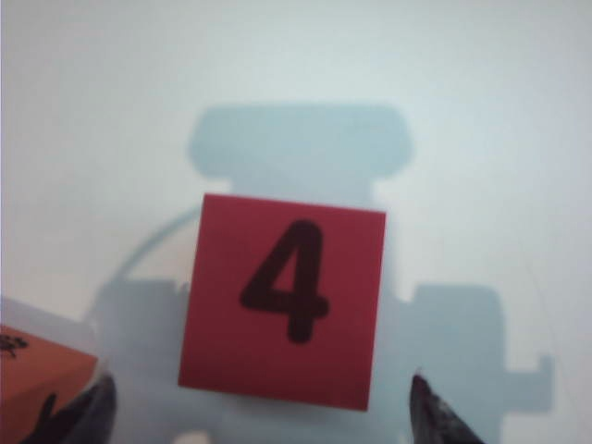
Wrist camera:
Point (254, 294) sits 11 centimeters from the camera.
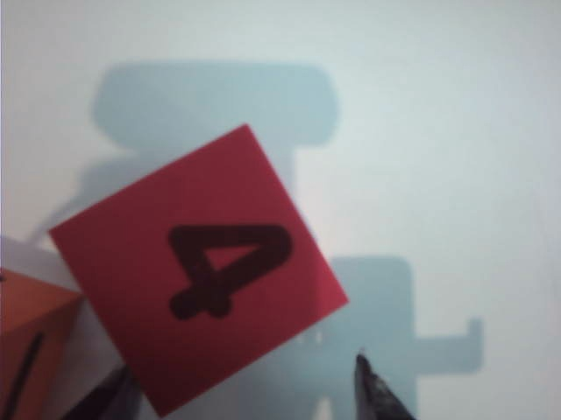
Point (485, 181) sits 15 centimeters from the camera.
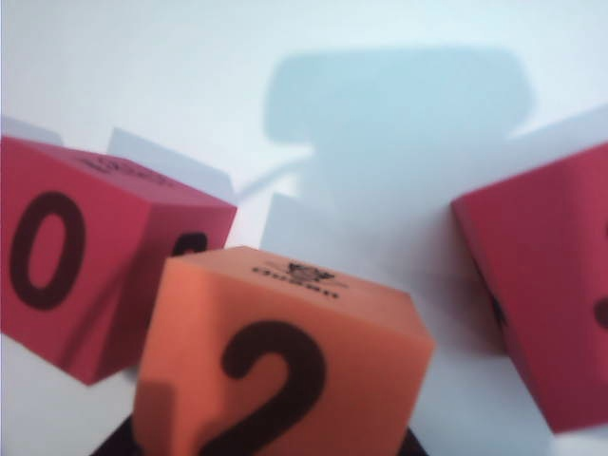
Point (233, 93) sits 15 centimeters from the camera.
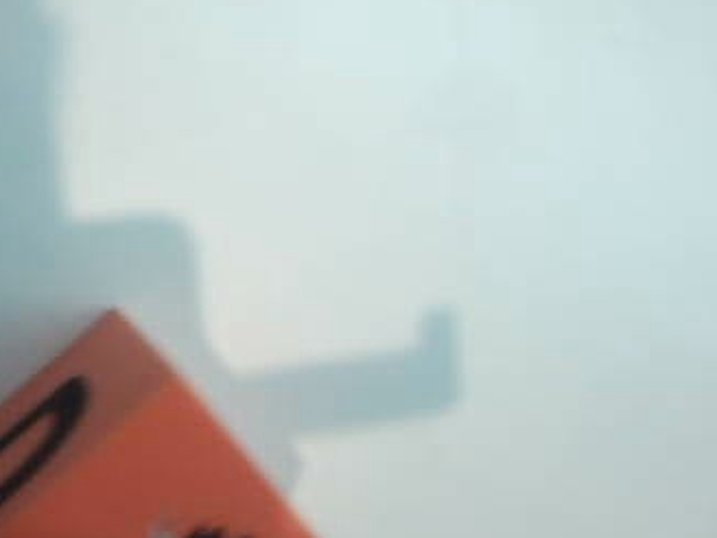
Point (554, 106) sits 20 centimeters from the camera.
